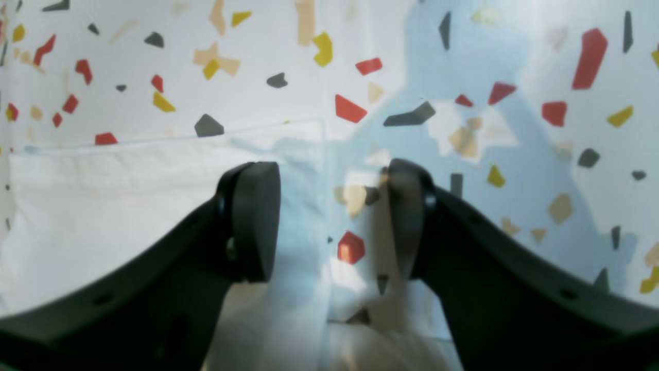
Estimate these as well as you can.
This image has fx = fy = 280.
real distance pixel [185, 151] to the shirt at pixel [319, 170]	0.069 metres.
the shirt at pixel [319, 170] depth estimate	0.134 metres.
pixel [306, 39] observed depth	0.131 metres.
